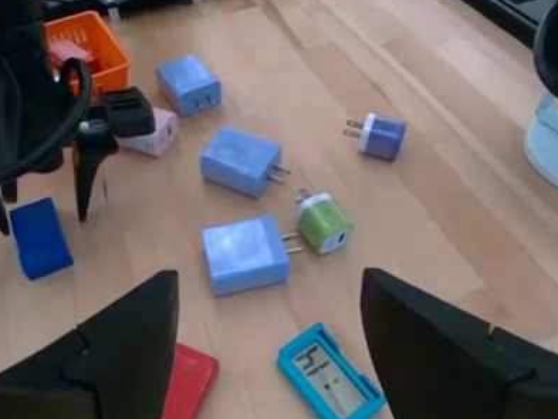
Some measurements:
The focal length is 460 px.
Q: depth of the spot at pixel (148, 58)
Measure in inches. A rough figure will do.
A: 20 inches
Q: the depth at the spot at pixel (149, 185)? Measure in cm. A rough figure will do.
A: 39 centimetres
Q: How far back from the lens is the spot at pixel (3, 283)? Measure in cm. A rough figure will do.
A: 32 centimetres
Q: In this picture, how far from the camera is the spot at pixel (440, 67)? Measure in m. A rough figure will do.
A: 0.51 metres
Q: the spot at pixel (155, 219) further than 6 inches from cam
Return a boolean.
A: true
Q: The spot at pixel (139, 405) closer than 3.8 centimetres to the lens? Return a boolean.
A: false
